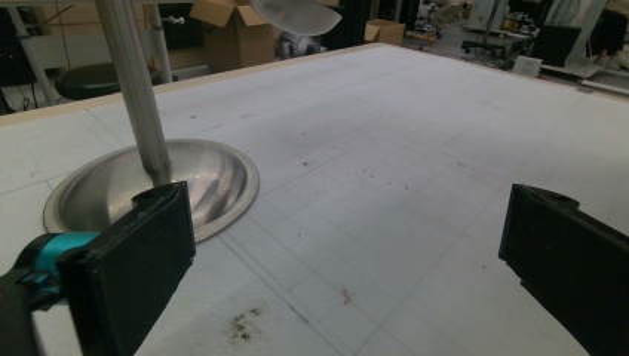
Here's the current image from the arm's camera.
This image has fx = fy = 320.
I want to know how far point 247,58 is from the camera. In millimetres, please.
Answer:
1894
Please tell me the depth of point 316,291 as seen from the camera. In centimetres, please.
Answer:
18.0
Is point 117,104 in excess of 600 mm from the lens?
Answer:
nope
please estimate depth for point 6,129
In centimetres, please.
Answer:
32.1
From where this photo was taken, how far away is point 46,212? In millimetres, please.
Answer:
217
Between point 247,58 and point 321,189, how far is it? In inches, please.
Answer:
71.7
